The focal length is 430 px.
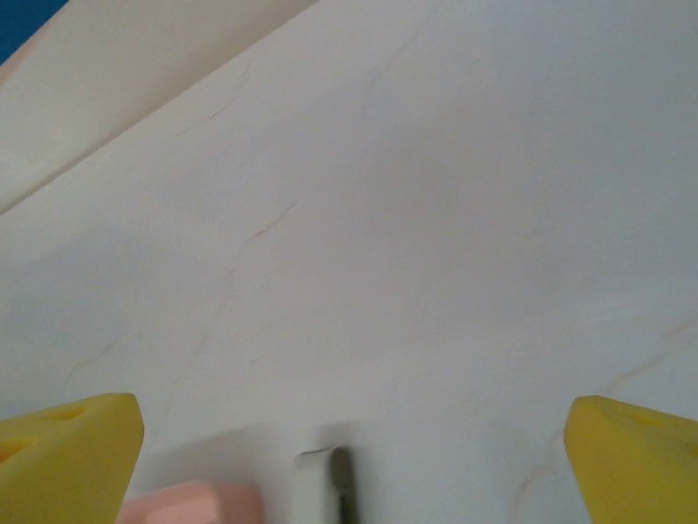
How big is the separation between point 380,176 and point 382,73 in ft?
0.314

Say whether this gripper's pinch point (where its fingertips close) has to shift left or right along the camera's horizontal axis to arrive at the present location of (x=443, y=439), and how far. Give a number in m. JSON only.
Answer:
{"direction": "right", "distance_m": 0.052}

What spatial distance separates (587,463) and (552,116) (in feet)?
0.765

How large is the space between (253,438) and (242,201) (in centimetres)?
19.9

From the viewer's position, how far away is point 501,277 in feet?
0.811

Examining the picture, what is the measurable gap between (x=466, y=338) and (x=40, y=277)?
540 mm

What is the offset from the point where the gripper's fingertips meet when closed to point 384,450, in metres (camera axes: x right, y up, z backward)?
(0.021, -0.076, -0.156)

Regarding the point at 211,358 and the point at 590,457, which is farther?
the point at 211,358

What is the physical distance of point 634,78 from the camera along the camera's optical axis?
9.62 inches

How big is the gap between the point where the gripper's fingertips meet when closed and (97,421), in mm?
50

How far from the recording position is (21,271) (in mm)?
571

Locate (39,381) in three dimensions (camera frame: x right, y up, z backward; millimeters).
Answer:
(-333, -129, -459)

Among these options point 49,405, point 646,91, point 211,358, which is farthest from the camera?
point 49,405

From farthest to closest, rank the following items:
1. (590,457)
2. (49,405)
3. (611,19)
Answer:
(49,405) → (611,19) → (590,457)

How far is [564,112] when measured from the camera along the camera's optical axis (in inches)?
10.19

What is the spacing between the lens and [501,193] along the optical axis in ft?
0.864

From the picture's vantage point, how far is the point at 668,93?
0.764 feet

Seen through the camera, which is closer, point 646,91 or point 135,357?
point 646,91

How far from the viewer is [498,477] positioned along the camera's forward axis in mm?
216

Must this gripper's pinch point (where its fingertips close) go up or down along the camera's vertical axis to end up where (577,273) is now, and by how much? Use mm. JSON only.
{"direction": "up", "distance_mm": 28}

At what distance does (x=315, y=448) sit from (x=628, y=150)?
25.4cm

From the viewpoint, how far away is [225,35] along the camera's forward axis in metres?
0.473

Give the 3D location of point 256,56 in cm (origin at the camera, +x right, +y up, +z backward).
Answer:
(-9.5, 21.6, -44.8)

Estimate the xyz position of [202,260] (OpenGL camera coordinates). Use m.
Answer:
(-0.130, 0.002, -0.386)

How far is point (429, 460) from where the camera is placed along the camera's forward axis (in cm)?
23.6

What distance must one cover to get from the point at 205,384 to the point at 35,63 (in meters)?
0.425

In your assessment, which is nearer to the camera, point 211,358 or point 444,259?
point 444,259
